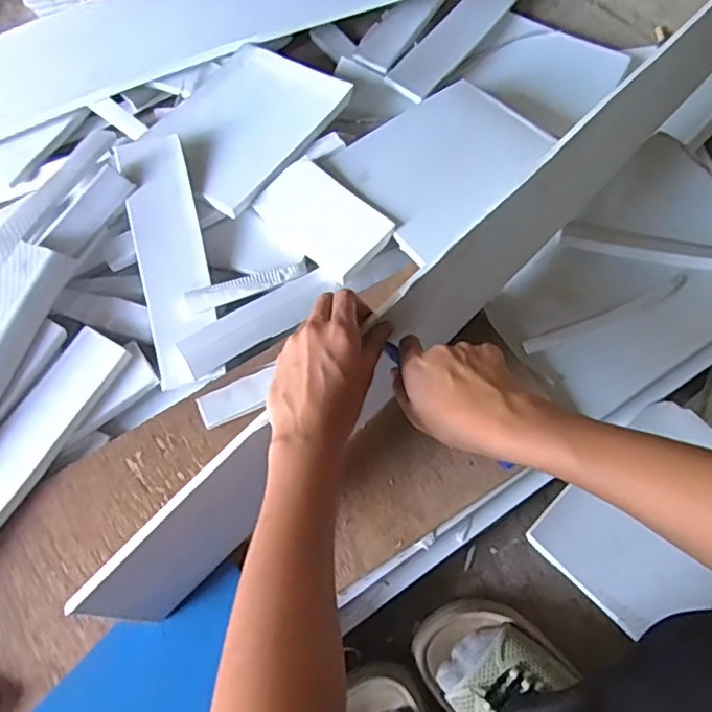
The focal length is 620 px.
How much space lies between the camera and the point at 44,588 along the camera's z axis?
1.808 ft

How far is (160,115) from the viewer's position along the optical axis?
0.767 m

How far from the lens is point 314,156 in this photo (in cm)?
67.9

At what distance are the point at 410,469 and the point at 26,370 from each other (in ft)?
1.240

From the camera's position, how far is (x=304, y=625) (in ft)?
0.965

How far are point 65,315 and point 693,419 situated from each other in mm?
632

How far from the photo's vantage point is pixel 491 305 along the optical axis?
2.008 ft

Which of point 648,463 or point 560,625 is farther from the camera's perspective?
point 560,625

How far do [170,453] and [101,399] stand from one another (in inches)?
3.46

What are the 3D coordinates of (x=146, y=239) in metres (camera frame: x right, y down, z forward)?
(-0.217, -0.121, 0.653)

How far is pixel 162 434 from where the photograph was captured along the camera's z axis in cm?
58.8

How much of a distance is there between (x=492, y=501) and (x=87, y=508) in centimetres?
36.9

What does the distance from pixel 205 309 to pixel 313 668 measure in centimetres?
40.9

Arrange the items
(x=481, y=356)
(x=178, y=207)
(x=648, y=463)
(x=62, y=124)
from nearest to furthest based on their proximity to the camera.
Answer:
1. (x=648, y=463)
2. (x=481, y=356)
3. (x=178, y=207)
4. (x=62, y=124)

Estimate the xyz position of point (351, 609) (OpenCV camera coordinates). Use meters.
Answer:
(-0.003, 0.222, 0.551)

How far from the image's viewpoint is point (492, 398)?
39.0 cm

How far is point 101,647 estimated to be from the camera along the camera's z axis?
1.733ft

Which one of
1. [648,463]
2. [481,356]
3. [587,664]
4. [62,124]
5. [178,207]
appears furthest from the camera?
[62,124]

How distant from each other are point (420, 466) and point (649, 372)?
0.247 m

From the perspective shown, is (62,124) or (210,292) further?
(62,124)

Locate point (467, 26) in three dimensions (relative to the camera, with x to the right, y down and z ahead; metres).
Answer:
(0.144, -0.424, 0.790)

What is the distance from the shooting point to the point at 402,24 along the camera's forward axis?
30.73 inches

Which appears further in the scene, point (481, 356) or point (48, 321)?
point (48, 321)
